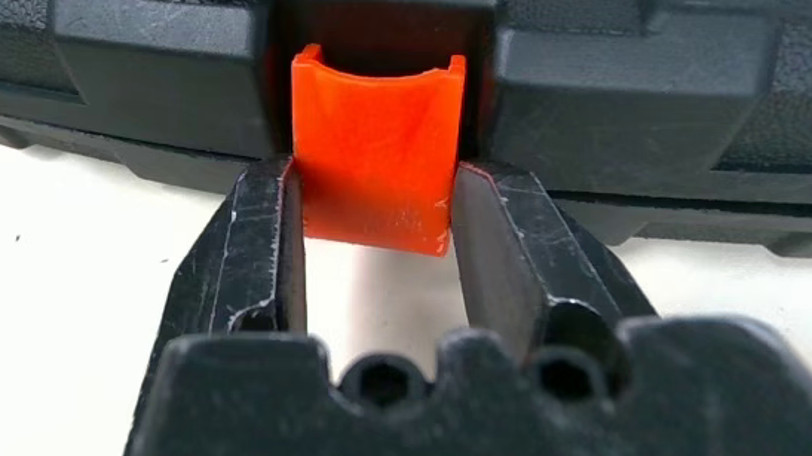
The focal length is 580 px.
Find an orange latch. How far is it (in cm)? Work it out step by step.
Position in the image: (374, 138)
Edge pixels: (294, 144), (456, 156)
Size in pixels = √((456 - 294)² + (156 - 144)²) = 162 px
Real size ≈ 2.9 cm
Depth = focal length × real size / size in pixels = 580 × 2.9 / 162 = 10.4 cm
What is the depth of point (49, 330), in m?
0.132
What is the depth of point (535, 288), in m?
0.066
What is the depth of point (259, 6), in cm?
9.3
